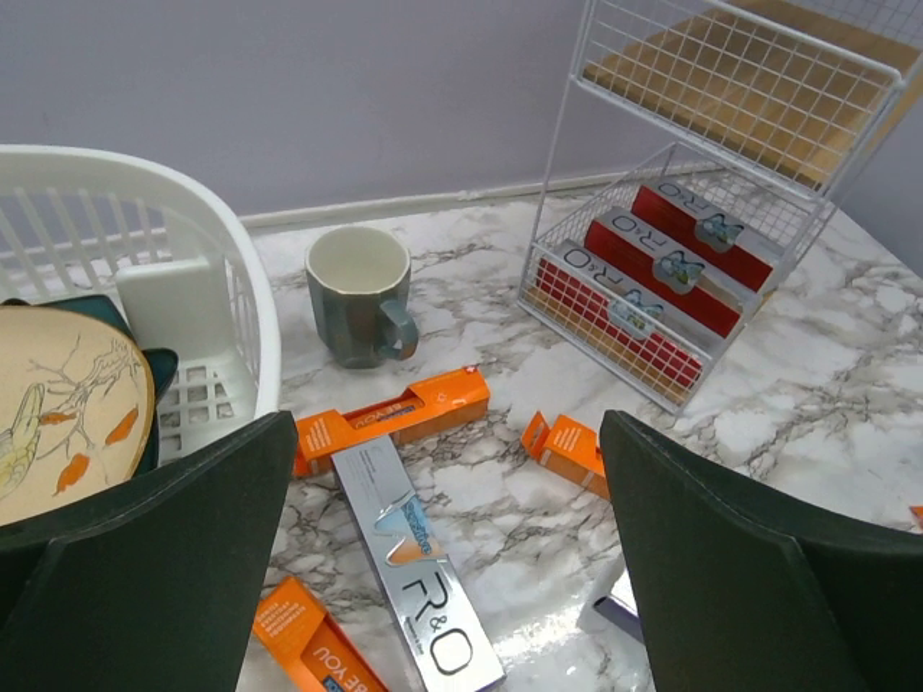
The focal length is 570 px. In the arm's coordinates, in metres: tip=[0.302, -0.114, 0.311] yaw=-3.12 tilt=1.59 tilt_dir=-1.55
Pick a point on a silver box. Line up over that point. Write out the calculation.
Silver box: pixel (450, 648)
Where the gripper would land: (409, 659)
Gap right in the image ≈ 0.025 m
Gap up in the image ≈ 0.007 m
Image right, in the arm's axes = (cos(yaw), sin(yaw)) = (cos(-3.12), sin(-3.12)) = (-1.000, -0.022)
Image up, in the arm's axes = (-sin(yaw), cos(yaw)) = (0.022, -1.000)
Move = gap right · image right + gap up · image up = 0.025 · (-1.000, -0.022) + 0.007 · (0.022, -1.000) = (-0.025, -0.008) m
Target = tip + move = (0.302, -0.114) + (-0.025, -0.008) = (0.277, -0.122) m
Length of the move = √((-0.025)² + (-0.008)²) = 0.026 m
Lined up already (within 0.02 m)? 0.026 ≥ 0.02, so no
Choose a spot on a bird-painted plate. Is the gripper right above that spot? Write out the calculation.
Bird-painted plate: pixel (75, 378)
Where the gripper would land: (409, 659)
Gap right in the image ≈ -0.246 m
Gap up in the image ≈ 0.162 m
Image right, in the arm's axes = (cos(yaw), sin(yaw)) = (cos(-3.12), sin(-3.12)) = (-1.000, -0.022)
Image up, in the arm's axes = (-sin(yaw), cos(yaw)) = (0.022, -1.000)
Move = gap right · image right + gap up · image up = -0.246 · (-1.000, -0.022) + 0.162 · (0.022, -1.000) = (0.250, -0.157) m
Target = tip + move = (0.302, -0.114) + (0.250, -0.157) = (0.552, -0.271) m
Length of the move = √(0.250² + (-0.157)²) = 0.295 m
Lined up (within 0.02 m)? 0.295 ≥ 0.02, so no
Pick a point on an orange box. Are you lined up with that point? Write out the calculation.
Orange box: pixel (296, 627)
Where the gripper would land: (409, 659)
Gap right in the image ≈ -0.071 m
Gap up in the image ≈ 0.018 m
Image right, in the arm's axes = (cos(yaw), sin(yaw)) = (cos(-3.12), sin(-3.12)) = (-1.000, -0.022)
Image up, in the arm's axes = (-sin(yaw), cos(yaw)) = (0.022, -1.000)
Move = gap right · image right + gap up · image up = -0.071 · (-1.000, -0.022) + 0.018 · (0.022, -1.000) = (0.071, -0.016) m
Target = tip + move = (0.302, -0.114) + (0.071, -0.016) = (0.373, -0.130) m
Length of the move = √(0.071² + (-0.016)²) = 0.073 m
Lined up (within 0.02 m)? 0.073 ≥ 0.02, so no
